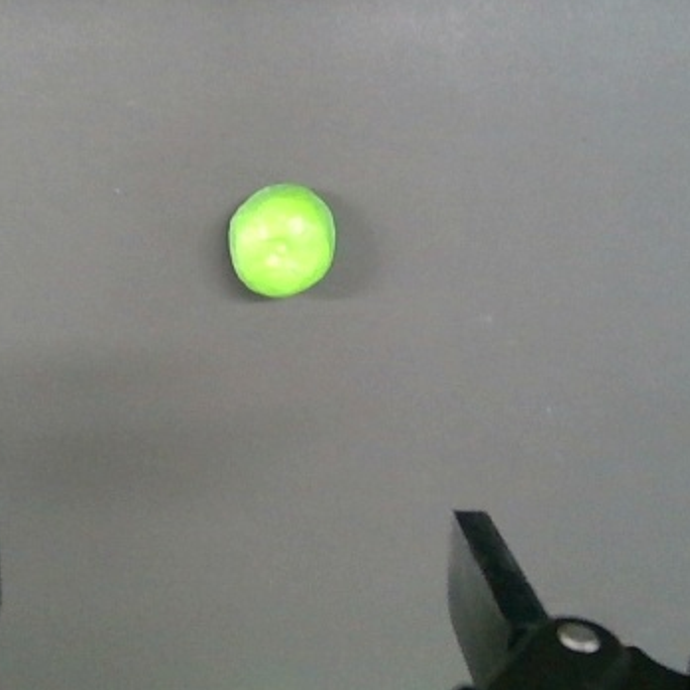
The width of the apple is 2.8 inches.
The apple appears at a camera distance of 19.3 inches.
